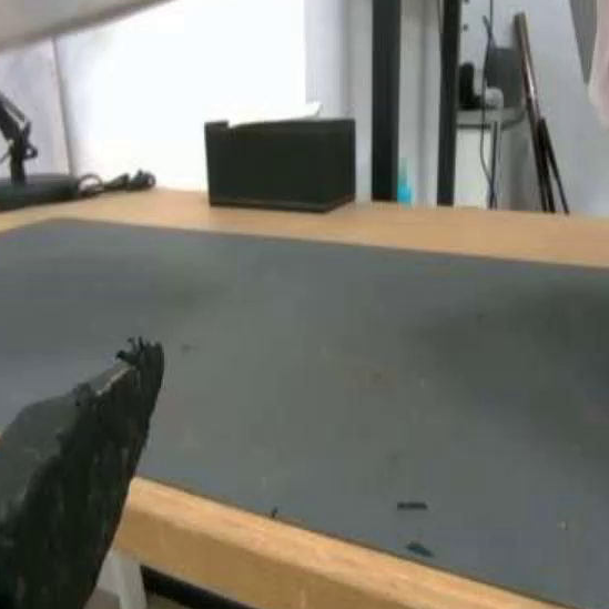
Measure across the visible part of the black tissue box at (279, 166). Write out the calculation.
Physical span: about 22.4 cm
Endpoints: (208, 168), (354, 164)
Span in pixels = sqrt((354 - 208)^2 + (168 - 164)^2) = 146 px
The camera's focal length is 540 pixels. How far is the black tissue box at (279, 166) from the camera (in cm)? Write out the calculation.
Distance = focal length * physical span / span in pixels = 540 * 22.4 / 146 = 82.8 cm
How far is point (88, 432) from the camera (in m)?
0.098
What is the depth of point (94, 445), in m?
0.100
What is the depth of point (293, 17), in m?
0.855
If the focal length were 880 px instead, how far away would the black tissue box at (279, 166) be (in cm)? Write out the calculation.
Distance = focal length * physical span / span in pixels = 880 * 22.4 / 146 = 135.0 cm
